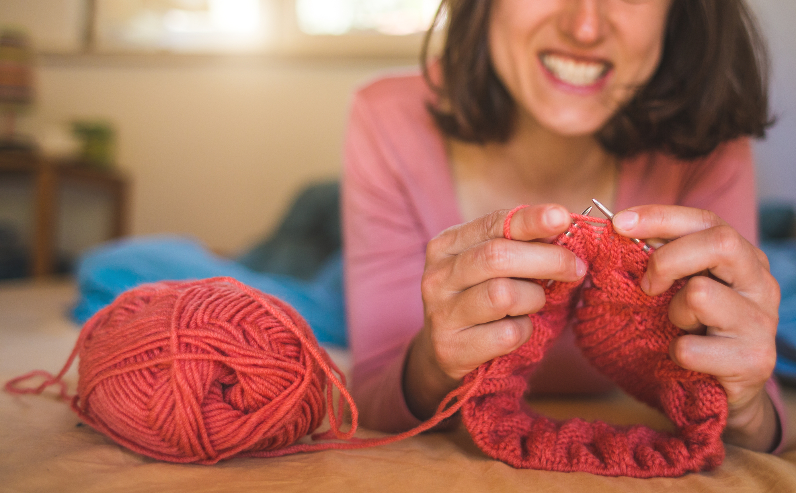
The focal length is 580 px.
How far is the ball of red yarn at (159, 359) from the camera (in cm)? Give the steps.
Opposite edges: (6, 389), (306, 324)
Actual size ≈ 24.3 cm
Apparent size = √((306 − 6)² + (389 − 324)²) = 307 px
Distance = focal length × actual size ÷ apparent size = 580 × 24.3 ÷ 307 = 45.9 cm
